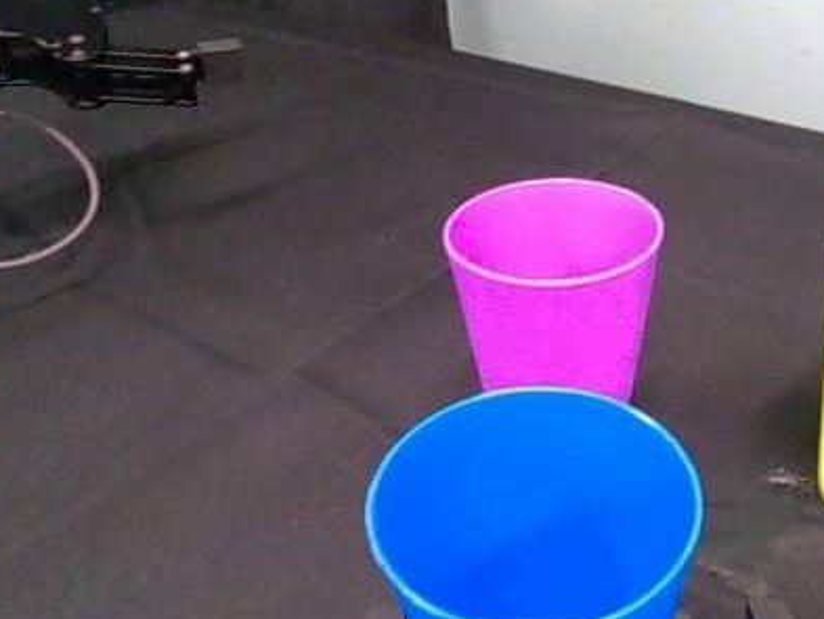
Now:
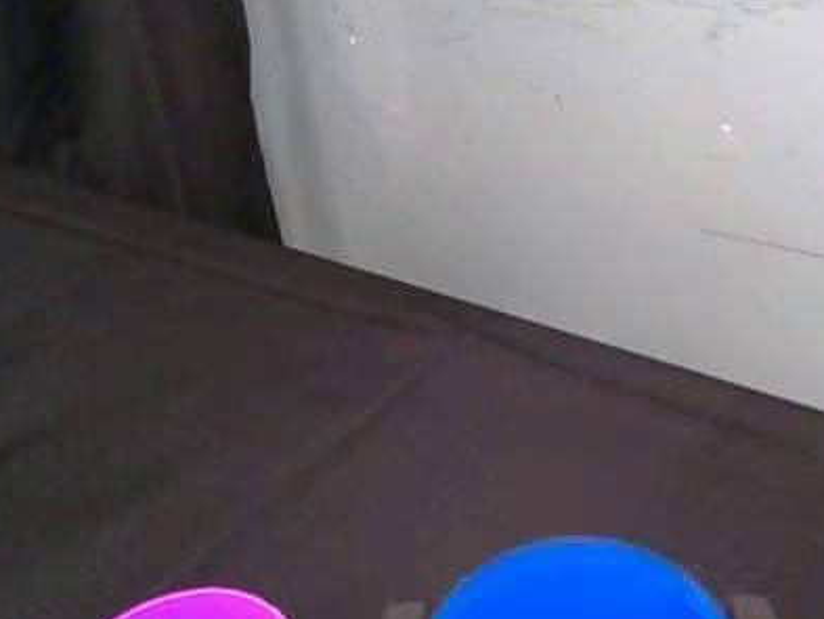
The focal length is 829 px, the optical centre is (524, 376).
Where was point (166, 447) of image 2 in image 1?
[416, 187]
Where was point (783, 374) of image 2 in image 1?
out of view
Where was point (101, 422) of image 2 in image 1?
[352, 170]
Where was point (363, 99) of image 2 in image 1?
out of view
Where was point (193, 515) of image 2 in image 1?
hidden
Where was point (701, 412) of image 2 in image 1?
out of view
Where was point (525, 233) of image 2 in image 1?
[694, 86]
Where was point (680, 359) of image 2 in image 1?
out of view
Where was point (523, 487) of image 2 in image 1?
[755, 224]
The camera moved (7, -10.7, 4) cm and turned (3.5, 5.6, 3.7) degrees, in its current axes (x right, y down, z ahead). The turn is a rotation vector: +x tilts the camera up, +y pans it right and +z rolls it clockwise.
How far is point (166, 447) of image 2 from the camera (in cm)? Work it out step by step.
In image 1: (416, 187)
Lens distortion: small
With the camera's turn undone = (416, 187) rotated by (-3.5, -5.6, -3.7) degrees = (324, 247)
Disparity in y = 247 - 447 = -200 px
Pixels from centre = 247 - 376 = -129 px
Depth = (focal length * move down - pixels from centre * move ahead) / disparity = (829 * (-10.7) - (-129) * 4) / (-200) = (-8870.3 - (-516)) / (-200) = -8354.3 / (-200) = 41.8 cm
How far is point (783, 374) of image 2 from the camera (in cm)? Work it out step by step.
In image 1: out of view, so can't triangulate
Depth ≈ 72.7 cm
